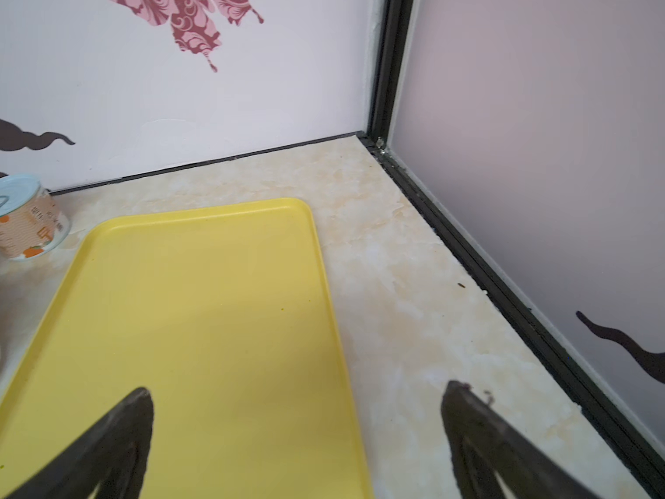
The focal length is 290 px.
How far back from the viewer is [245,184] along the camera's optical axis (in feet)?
1.323

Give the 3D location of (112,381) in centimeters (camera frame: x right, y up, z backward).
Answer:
(-18.3, -10.3, -23.0)

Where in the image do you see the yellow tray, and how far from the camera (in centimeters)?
(206, 323), 26.6 centimeters

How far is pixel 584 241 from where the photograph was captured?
28.9cm

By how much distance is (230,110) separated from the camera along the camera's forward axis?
1.446 feet

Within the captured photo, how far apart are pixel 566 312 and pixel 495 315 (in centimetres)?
8.3

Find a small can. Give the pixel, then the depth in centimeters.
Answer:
[17,223], 27.5 centimeters

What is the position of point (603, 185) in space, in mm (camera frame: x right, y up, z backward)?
(217, 49, -265)

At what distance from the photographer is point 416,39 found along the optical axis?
42.1 cm

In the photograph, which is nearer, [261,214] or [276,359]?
[276,359]

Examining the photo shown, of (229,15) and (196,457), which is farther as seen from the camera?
(229,15)

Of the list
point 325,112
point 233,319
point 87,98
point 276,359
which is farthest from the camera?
point 325,112

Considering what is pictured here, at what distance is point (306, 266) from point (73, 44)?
15.66 inches

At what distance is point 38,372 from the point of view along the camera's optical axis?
9.00 inches

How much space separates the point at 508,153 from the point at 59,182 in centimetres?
61.2

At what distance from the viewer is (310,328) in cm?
27.0

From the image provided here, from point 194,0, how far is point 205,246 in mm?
301

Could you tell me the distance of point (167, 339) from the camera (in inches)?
10.02

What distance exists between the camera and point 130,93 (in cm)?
37.7
